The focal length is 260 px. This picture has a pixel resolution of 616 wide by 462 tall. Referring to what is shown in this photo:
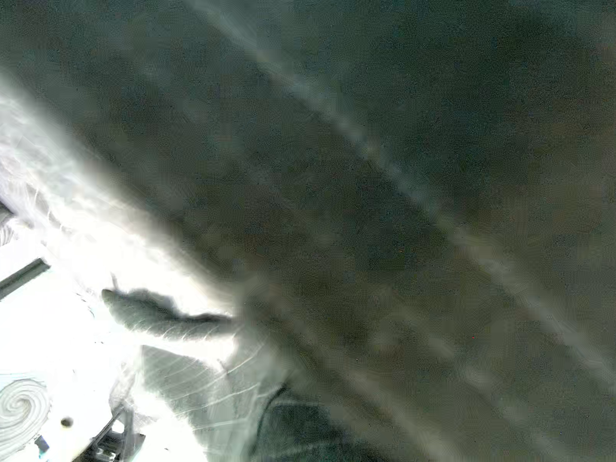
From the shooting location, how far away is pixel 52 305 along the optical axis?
0.742m

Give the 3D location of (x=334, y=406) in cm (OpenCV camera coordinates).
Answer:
(1.2, 7.1, 11.1)

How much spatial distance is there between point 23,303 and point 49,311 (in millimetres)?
57

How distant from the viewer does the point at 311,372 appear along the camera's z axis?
120mm

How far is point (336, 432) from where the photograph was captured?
0.352 ft

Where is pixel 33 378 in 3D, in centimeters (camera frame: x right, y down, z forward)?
(-66.0, 33.2, 67.9)

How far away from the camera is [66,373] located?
70.5 centimetres

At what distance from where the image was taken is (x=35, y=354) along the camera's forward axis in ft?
2.283

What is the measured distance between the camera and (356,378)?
0.354 ft

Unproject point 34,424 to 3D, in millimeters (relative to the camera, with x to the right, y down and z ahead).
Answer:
(-632, 419, 653)

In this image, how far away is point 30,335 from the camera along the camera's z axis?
2.305 ft

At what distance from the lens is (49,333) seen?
71.8 cm

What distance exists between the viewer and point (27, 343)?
696mm
